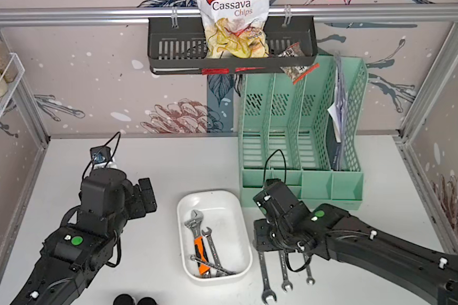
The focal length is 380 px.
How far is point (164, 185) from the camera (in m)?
1.07
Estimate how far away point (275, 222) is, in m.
0.69
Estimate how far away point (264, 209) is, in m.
0.69
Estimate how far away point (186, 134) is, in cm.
127.2
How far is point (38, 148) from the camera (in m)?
1.27
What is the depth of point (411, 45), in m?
1.07
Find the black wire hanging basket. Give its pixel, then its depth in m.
(176, 44), 0.965 m
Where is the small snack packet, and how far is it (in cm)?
(295, 73), 91.5 cm
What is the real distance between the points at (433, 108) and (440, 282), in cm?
86.2
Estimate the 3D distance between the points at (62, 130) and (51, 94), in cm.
13.5
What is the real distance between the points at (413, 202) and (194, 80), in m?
0.72
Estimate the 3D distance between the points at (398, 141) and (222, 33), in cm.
73.2
